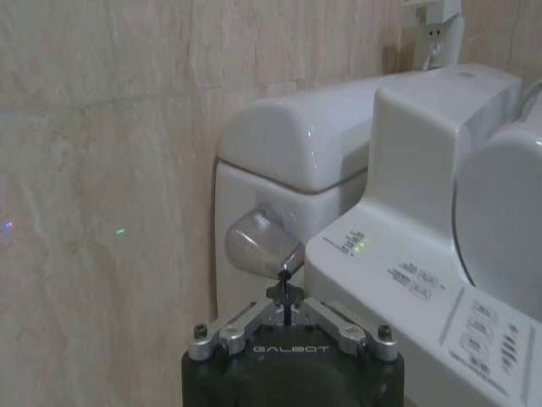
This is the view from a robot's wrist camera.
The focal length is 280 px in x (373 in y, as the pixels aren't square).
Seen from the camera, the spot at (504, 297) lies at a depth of 18.3 cm.
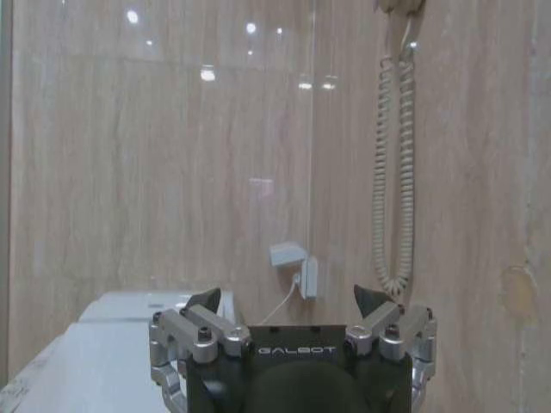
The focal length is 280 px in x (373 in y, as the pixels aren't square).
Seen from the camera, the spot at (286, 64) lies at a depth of 100.9 cm.
